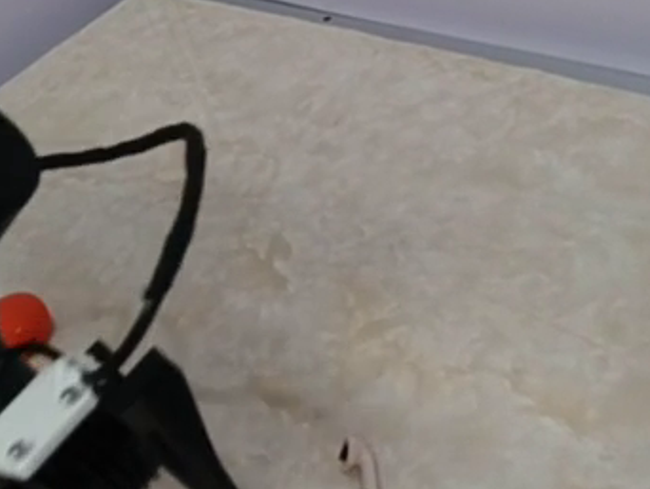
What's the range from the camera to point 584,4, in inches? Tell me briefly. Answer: In camera coordinates, point 584,4 has a depth of 23.4 inches.
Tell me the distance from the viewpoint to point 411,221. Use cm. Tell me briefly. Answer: In this image, the depth of point 411,221 is roughly 53.8 centimeters.
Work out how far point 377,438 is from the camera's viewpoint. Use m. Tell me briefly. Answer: The distance from the camera to point 377,438 is 0.435 meters.
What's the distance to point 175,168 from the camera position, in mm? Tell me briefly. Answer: The distance between the lens and point 175,168 is 662 millimeters.
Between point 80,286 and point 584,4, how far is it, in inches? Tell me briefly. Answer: The Euclidean distance from point 584,4 to point 80,286 measures 14.4 inches.
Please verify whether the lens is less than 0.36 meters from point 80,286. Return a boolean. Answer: false
